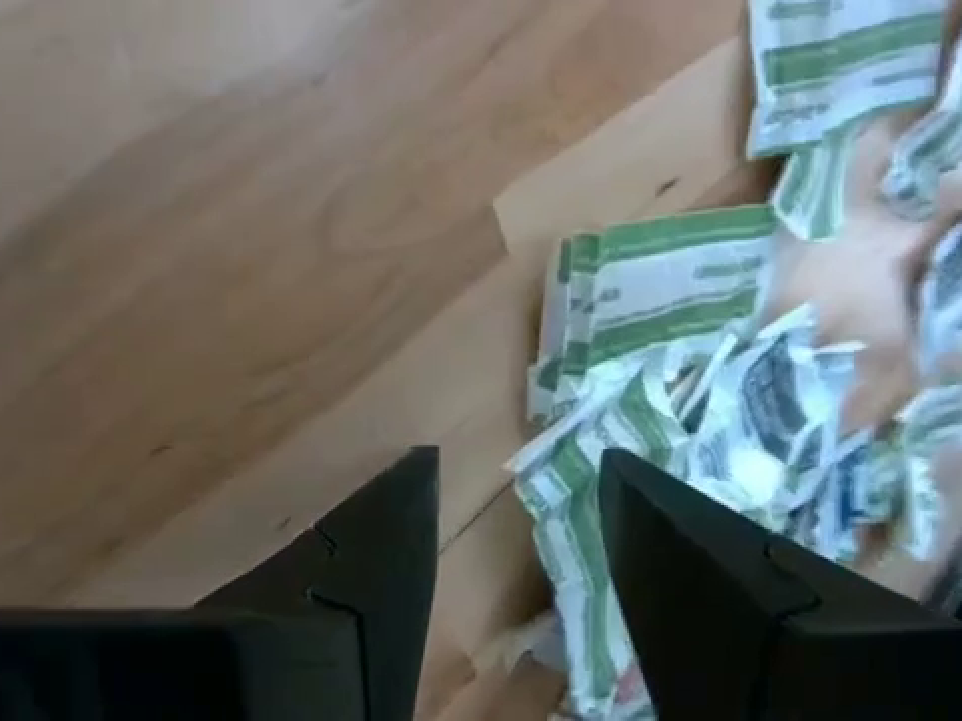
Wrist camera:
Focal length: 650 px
- Sorting detections by x ascending, would the long green-striped strip located at (808, 61) come after or before an object sitting exactly at the image centre?
- after
- Seen from the camera, would moving leftward make the gripper's sideways miss of the green-striped packet located at (934, 147) worse?
- yes
